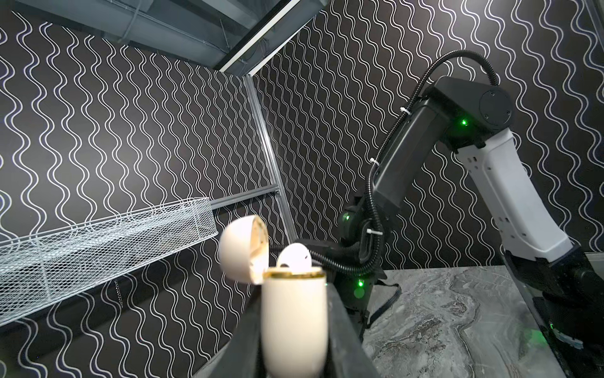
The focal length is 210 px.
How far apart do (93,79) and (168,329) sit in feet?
2.217

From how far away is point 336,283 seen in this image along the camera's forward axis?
11.72 inches

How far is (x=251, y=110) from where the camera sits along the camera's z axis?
3.486 ft

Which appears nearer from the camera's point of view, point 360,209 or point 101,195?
point 360,209

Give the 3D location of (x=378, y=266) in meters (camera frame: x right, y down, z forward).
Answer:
(0.115, 0.117, 0.296)

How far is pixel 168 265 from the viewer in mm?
613

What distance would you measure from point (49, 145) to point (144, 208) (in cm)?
23.6

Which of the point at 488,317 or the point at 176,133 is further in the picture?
the point at 176,133

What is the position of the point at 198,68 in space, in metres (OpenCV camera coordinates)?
(-0.408, -0.419, 0.876)

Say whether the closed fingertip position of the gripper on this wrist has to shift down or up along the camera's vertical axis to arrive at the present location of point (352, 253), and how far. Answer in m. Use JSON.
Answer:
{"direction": "down", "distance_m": 0.049}

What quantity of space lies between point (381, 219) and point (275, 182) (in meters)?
0.783

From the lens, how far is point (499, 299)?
18.54 inches

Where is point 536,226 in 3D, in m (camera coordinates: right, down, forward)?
(0.366, 0.072, 0.322)

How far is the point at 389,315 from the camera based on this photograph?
53.4cm

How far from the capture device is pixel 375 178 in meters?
0.320

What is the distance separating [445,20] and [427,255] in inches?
26.78

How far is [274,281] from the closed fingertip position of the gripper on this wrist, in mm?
36

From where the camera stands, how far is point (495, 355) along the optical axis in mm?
361

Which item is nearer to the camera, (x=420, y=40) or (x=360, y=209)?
(x=360, y=209)

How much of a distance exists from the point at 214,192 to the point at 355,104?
0.607m

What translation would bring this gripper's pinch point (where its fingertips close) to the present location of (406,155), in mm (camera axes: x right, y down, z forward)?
(168, -82, 228)

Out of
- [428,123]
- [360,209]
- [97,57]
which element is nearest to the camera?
[360,209]

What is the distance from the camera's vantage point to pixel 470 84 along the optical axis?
12.66 inches

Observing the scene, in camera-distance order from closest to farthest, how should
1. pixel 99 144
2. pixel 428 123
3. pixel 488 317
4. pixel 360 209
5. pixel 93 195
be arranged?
pixel 360 209
pixel 428 123
pixel 488 317
pixel 93 195
pixel 99 144

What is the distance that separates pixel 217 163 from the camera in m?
0.839

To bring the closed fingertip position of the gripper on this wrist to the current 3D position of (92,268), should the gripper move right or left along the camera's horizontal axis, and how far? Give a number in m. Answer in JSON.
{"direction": "left", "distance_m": 0.386}

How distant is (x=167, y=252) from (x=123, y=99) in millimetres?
465
